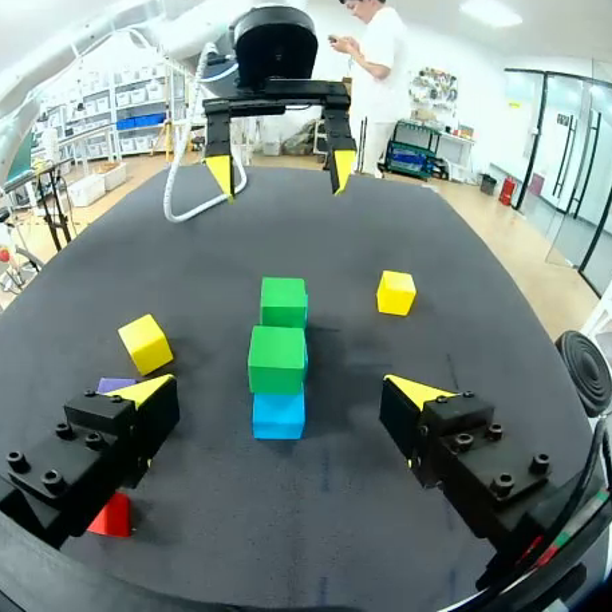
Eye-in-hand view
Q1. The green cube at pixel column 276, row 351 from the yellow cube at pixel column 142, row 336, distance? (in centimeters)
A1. About 10.6 cm.

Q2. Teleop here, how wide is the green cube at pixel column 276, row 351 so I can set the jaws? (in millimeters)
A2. About 30 mm.

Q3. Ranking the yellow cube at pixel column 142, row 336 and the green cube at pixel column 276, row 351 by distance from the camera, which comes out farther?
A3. Farther: the yellow cube

